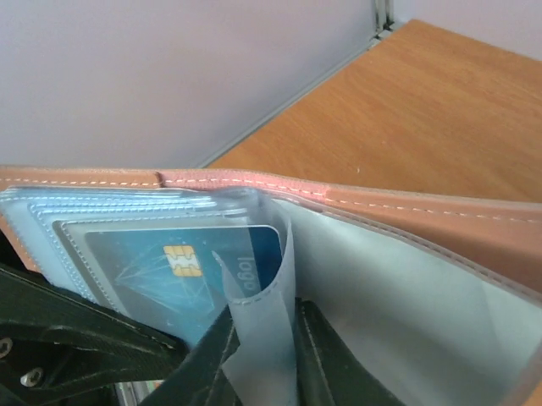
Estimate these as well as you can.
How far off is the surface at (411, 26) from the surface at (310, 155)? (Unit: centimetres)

about 33.5cm

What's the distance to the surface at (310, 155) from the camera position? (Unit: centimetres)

about 53.1cm

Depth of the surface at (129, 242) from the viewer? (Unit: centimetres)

about 8.5cm

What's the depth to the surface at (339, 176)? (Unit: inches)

about 19.3in

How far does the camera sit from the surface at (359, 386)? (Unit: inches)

about 2.1in

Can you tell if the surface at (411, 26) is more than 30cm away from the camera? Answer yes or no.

yes

